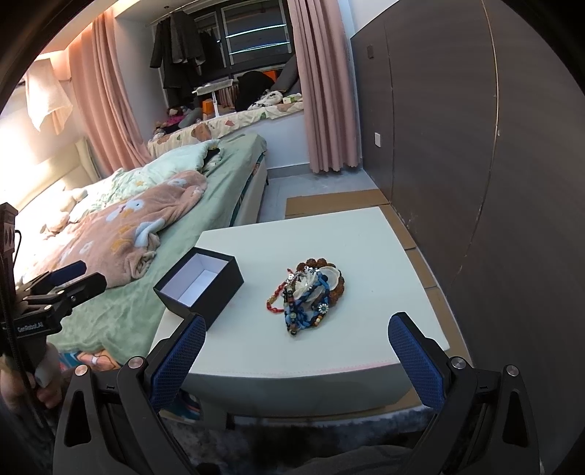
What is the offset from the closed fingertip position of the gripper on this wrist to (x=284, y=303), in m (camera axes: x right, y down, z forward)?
(-0.017, 0.041, 0.201)

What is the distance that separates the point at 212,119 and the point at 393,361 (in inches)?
81.37

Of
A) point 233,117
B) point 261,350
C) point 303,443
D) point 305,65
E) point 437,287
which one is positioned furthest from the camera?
point 233,117

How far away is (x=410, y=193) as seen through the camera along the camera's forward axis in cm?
99.3

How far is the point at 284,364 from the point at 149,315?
28.1cm

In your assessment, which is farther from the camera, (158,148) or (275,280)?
(158,148)

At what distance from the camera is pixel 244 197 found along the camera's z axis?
42.54 inches

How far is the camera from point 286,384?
25.8 centimetres

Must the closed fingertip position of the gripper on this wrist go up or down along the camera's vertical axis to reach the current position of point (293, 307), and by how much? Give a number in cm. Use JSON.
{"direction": "down", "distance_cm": 3.7}

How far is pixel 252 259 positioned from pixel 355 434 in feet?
1.818

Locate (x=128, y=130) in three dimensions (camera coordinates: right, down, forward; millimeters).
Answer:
(-1538, -1113, 1414)

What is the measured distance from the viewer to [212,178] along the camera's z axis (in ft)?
2.932

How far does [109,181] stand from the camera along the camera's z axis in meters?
1.075

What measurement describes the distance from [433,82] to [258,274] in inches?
34.30

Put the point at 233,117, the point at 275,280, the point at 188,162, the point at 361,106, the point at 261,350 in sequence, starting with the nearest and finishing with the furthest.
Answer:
the point at 261,350
the point at 275,280
the point at 188,162
the point at 361,106
the point at 233,117

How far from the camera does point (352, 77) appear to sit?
129.4 centimetres

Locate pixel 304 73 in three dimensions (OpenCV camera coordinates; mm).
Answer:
(64, -1254, 1222)

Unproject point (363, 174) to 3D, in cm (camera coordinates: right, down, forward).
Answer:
(56.6, -64.9, 175.2)

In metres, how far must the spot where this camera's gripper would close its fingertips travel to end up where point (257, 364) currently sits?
0.178

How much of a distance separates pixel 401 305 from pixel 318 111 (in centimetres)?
157.9

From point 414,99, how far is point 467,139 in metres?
0.388

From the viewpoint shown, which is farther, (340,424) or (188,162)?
(188,162)

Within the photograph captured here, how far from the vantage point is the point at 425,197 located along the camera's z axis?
0.844 m

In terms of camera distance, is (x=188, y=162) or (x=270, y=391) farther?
(x=188, y=162)

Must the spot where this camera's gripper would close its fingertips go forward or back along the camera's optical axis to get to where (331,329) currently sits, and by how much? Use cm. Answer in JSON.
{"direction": "forward", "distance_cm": 15.8}

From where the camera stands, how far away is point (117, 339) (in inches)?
11.95

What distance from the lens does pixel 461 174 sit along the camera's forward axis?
55.2 centimetres
